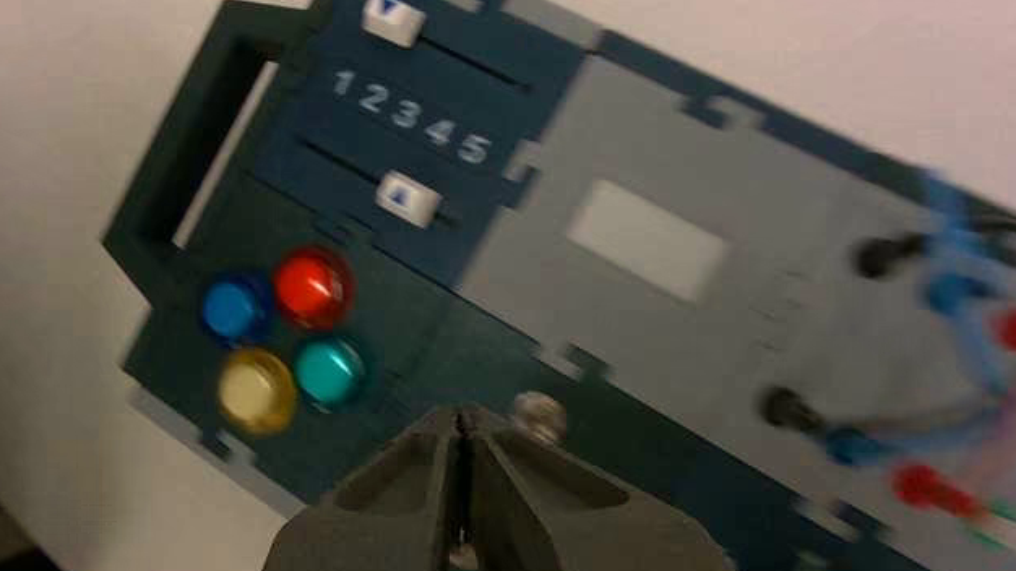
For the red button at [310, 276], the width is 2.9 centimetres.
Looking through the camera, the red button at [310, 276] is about 25.8 centimetres away.
